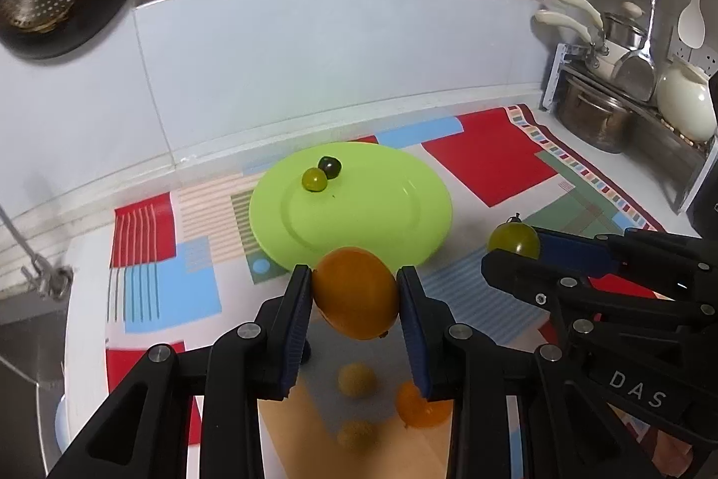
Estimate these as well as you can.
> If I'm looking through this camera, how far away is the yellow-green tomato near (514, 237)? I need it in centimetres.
13.2
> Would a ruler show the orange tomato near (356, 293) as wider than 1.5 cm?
yes
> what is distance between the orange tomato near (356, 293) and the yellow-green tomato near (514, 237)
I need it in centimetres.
8.3
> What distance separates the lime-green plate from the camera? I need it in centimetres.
34.3
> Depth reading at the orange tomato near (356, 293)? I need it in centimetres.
10.4
